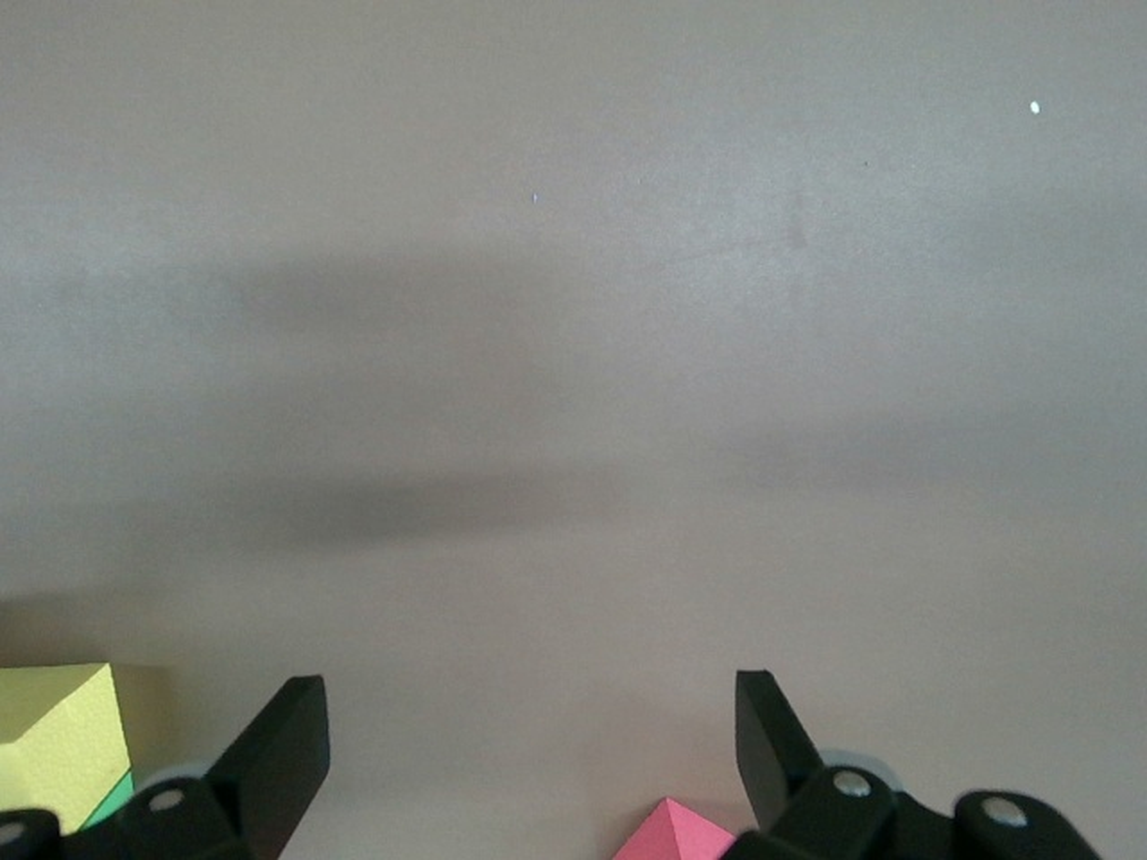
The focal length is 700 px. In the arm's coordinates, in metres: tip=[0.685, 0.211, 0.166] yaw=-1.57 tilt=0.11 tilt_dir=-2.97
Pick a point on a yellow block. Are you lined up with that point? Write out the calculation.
Yellow block: pixel (61, 730)
Where the gripper would land: (544, 481)
Gap right in the picture ≈ -0.215 m
Gap up in the picture ≈ -0.098 m
Picture right, in the arm's axes = (cos(yaw), sin(yaw)) = (cos(-1.57), sin(-1.57)) = (0.001, -1.000)
Picture up, in the arm's axes = (-sin(yaw), cos(yaw)) = (1.000, 0.001)
Move = gap right * picture right + gap up * picture up = -0.215 * (0.001, -1.000) + (-0.098) * (1.000, 0.001) = (-0.098, 0.215) m
New position = tip + move = (0.685, 0.211) + (-0.098, 0.215) = (0.587, 0.426) m
Length of the move = sqrt((-0.098)^2 + 0.215^2) = 0.236 m
Lined up (within 0.02 m)? 0.236 >= 0.02, so no
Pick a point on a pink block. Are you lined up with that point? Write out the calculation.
Pink block: pixel (674, 834)
Where the gripper would land: (544, 481)
Gap right in the picture ≈ 0.061 m
Gap up in the picture ≈ -0.182 m
Picture right, in the arm's axes = (cos(yaw), sin(yaw)) = (cos(-1.57), sin(-1.57)) = (0.001, -1.000)
Picture up, in the arm's axes = (-sin(yaw), cos(yaw)) = (1.000, 0.001)
Move = gap right * picture right + gap up * picture up = 0.061 * (0.001, -1.000) + (-0.182) * (1.000, 0.001) = (-0.182, -0.061) m
New position = tip + move = (0.685, 0.211) + (-0.182, -0.061) = (0.503, 0.150) m
Length of the move = sqrt((-0.182)^2 + (-0.061)^2) = 0.192 m
Lined up (within 0.02 m)? 0.192 >= 0.02, so no
